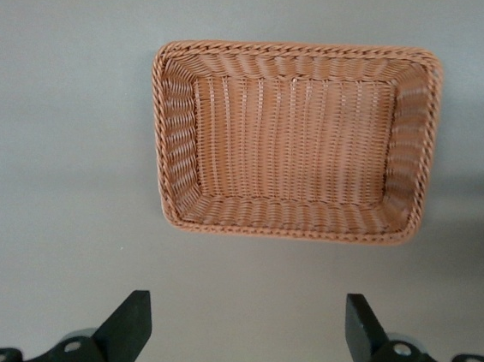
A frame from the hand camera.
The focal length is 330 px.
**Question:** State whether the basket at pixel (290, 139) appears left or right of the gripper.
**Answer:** right

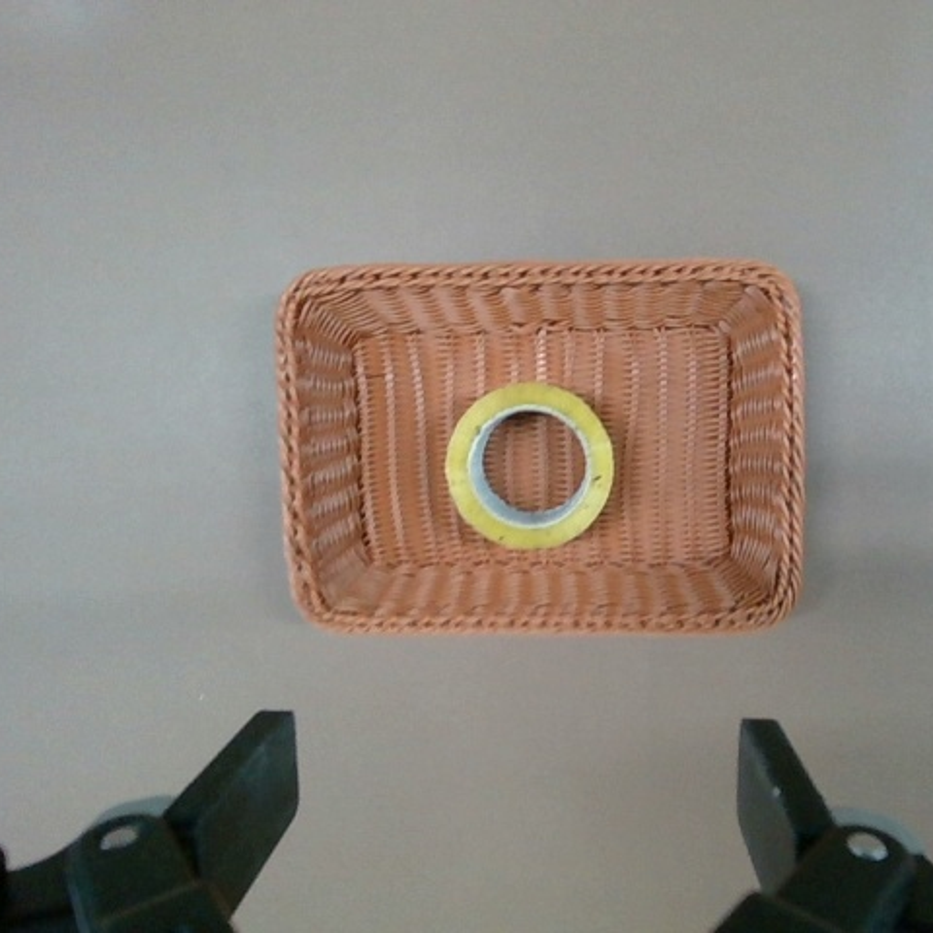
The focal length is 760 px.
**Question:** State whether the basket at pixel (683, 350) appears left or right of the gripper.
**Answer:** right

